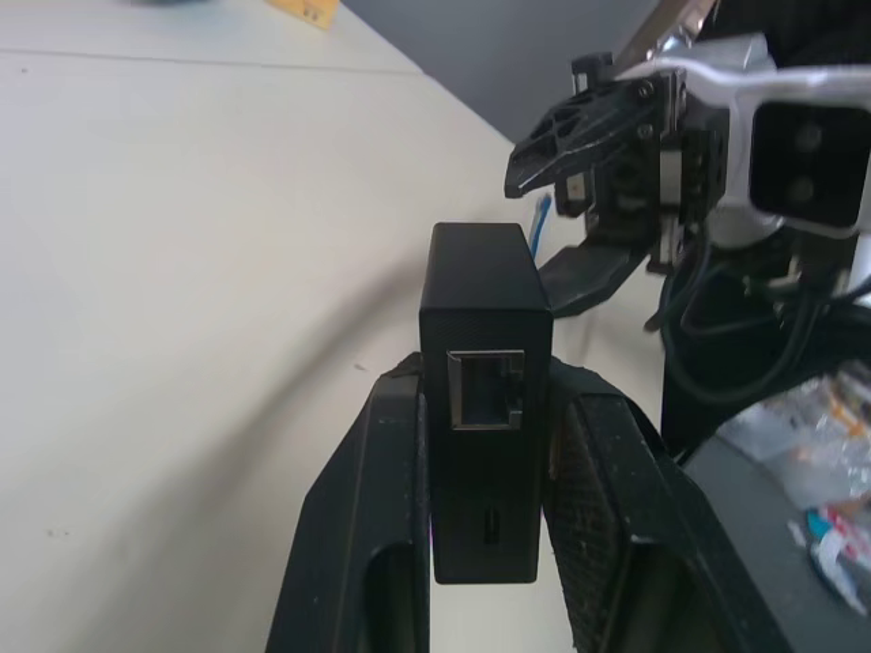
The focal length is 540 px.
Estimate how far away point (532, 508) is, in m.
0.087
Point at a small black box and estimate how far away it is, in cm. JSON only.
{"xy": [485, 313], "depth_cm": 7.9}
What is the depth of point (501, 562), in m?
0.092
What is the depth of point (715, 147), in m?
0.176
